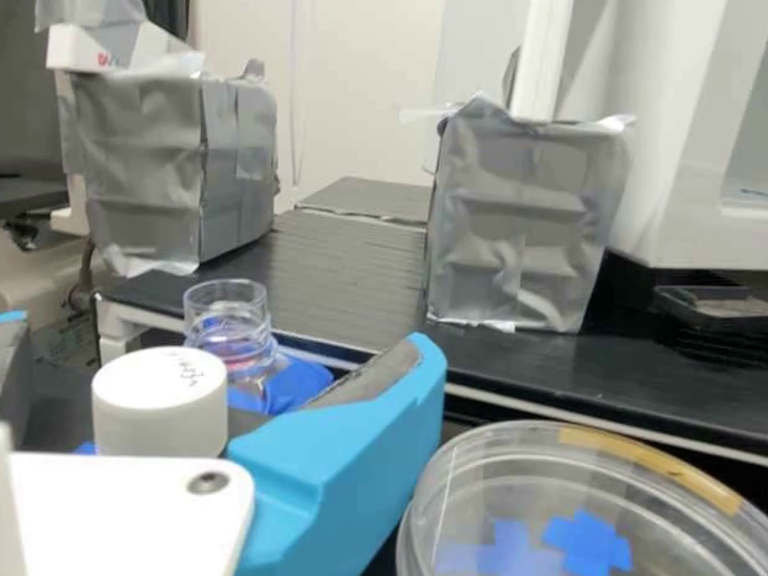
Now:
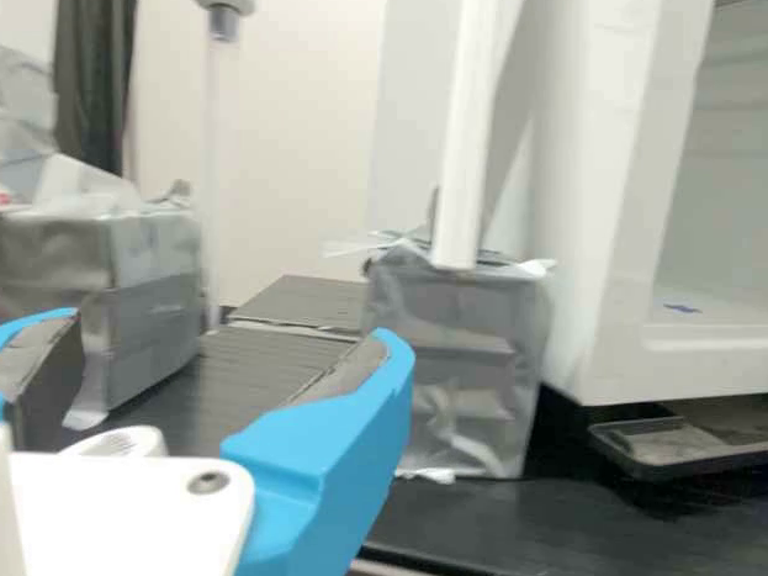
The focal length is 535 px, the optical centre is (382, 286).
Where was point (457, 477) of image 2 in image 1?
[519, 329]
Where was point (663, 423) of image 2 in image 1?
[728, 292]
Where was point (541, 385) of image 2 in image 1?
[607, 250]
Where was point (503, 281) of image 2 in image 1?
[581, 136]
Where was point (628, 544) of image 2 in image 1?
[683, 384]
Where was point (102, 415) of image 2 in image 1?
[196, 265]
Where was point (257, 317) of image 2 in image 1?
[323, 207]
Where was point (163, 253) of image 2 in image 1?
[245, 122]
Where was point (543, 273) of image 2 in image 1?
[622, 128]
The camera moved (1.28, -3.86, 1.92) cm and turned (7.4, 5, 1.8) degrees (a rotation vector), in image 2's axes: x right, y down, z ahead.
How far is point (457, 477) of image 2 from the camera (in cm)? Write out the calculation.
Same point in image 1: (519, 329)
Lens distortion: small
Without the rotation = (519, 329) rotated by (-7.4, -5, -1.8) degrees = (475, 395)
Parallax in y = 395 - 477 = -82 px
Pixels from centre = 395 - 286 = 109 px
Depth = (focal length · move down - pixels from centre · move ahead) / parallax = (535 · (-3.86) - 109 · 1.92) / (-82) = (-2065.1 - 209.28) / (-82) = -2274.38 / (-82) = 27.7 cm
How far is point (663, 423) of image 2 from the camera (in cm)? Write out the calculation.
Same point in image 1: (728, 292)
Lens distortion: small
Without the rotation = (728, 292) rotated by (-7.4, -5, -1.8) degrees = (669, 350)
Parallax in y = 350 - 423 = -73 px
Pixels from centre = 350 - 286 = 64 px
Depth = (focal length · move down - pixels from centre · move ahead) / parallax = (535 · (-3.86) - 64 · 1.92) / (-73) = (-2065.1 - 122.88) / (-73) = -2187.98 / (-73) = 30.0 cm
